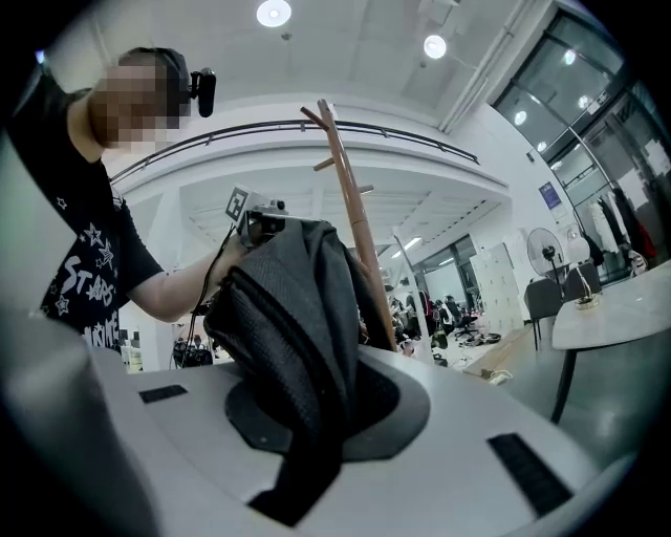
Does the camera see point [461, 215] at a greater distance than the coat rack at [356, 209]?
yes

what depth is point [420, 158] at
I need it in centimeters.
Maybe 171.3 centimeters.

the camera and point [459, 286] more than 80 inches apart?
yes

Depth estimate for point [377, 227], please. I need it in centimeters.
That's 329.4 centimeters.

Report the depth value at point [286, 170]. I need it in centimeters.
About 139.6 centimeters.

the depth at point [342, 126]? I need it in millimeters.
It's about 2021 millimeters away.

